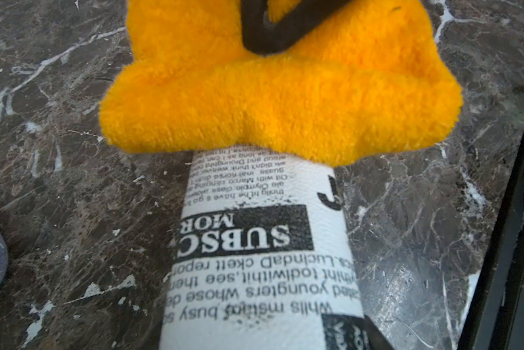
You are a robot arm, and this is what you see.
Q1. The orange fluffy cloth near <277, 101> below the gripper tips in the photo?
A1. No.

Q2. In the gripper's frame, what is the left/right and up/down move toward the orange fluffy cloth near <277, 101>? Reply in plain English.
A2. To line the gripper up with the orange fluffy cloth near <277, 101> in its own frame, it should move 0.5 cm right and 6.6 cm up.

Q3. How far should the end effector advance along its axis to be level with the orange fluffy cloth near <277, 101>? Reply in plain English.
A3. Only counting the approach direction, the orange fluffy cloth near <277, 101> is forward of the fingertip plane by 3.5 cm.

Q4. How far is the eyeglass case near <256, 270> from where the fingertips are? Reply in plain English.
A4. Straight-line range from the fingertips to the eyeglass case near <256, 270>: 3.1 cm.

